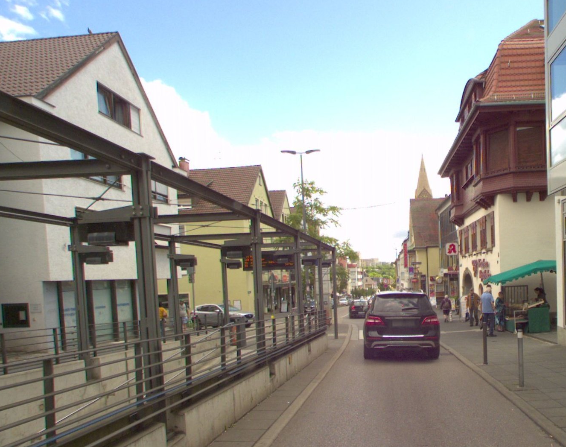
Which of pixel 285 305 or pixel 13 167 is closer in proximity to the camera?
pixel 13 167

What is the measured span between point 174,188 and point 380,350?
7.00 m

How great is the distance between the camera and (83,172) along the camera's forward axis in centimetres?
431

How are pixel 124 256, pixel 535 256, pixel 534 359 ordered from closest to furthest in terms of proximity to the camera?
pixel 534 359 → pixel 535 256 → pixel 124 256

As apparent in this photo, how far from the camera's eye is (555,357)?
776cm

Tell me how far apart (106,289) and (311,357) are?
12669mm

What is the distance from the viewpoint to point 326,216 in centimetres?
2065

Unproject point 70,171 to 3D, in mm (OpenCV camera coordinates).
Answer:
(-1781, -402, 4324)

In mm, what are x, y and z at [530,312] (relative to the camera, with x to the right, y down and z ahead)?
(8685, 2955, 12796)

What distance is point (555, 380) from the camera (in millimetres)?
5823

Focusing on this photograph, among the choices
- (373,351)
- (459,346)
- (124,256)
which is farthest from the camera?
(124,256)

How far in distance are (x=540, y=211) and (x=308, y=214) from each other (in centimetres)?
1088

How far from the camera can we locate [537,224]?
50.8 ft

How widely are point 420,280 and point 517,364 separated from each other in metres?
44.6

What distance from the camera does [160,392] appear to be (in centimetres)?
366

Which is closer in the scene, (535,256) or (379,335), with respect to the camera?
(379,335)

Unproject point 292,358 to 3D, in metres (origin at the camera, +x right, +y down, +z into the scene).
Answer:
(0.21, 2.56, 7.89)

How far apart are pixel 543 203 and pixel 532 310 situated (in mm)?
5116

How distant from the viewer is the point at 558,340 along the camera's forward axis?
973 cm

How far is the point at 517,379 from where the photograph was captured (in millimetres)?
6178

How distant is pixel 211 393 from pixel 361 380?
3542 millimetres

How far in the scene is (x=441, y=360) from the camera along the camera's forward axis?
29.6ft

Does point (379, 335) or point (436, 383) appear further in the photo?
point (379, 335)
